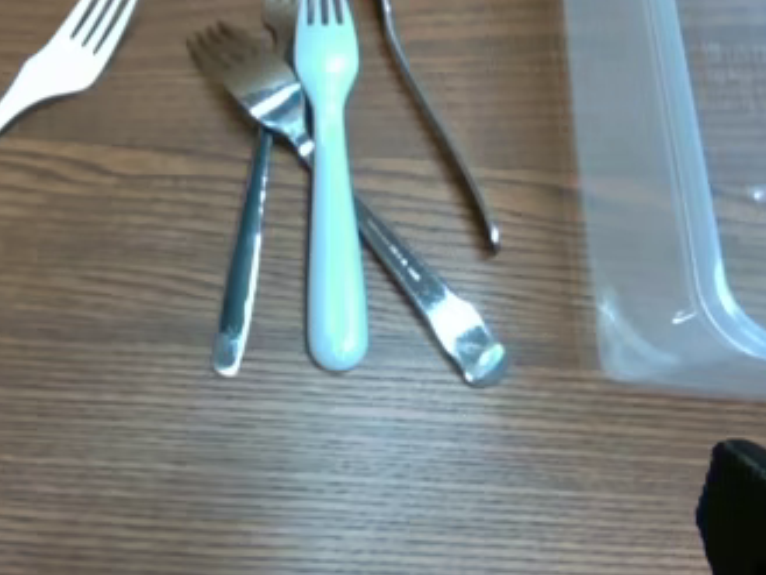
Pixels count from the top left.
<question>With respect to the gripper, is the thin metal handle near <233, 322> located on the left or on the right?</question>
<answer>left</answer>
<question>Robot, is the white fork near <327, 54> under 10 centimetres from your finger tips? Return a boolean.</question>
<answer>false</answer>
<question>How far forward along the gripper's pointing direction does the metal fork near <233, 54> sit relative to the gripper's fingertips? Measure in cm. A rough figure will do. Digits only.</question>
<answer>23</answer>
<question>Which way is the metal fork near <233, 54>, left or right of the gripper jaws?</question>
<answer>left</answer>
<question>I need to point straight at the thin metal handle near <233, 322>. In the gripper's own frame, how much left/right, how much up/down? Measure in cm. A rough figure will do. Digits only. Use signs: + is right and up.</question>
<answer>[-4, -9]</answer>
